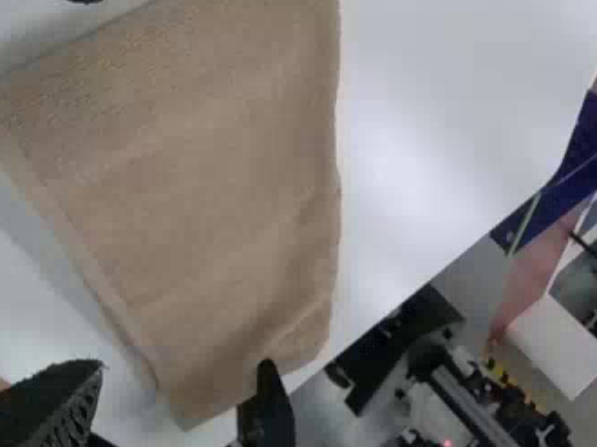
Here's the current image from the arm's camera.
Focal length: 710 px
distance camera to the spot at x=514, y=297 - 5933 millimeters
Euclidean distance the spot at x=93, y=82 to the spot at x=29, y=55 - 28 millimeters
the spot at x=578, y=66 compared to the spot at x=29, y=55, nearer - The spot at x=29, y=55
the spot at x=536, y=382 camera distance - 6593 millimeters
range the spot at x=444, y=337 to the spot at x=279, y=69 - 3179 millimeters
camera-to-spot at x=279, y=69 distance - 374 millimeters
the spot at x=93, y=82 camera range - 317 millimeters
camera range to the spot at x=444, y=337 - 3407 millimeters
